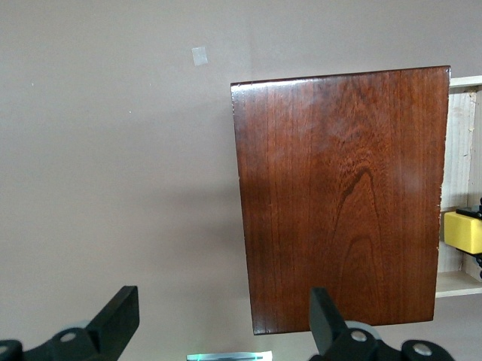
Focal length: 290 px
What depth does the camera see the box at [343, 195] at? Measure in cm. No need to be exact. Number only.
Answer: 37
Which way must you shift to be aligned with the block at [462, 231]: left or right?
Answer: right
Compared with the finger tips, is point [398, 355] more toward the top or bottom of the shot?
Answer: bottom
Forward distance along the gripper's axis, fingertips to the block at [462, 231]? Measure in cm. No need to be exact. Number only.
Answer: 26
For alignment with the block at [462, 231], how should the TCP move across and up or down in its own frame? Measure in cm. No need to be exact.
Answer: 33 right, then 3 down
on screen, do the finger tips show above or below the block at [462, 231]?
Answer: below
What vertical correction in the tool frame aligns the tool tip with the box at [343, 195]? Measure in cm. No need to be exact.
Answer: 3 up
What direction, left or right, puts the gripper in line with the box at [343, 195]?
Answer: right
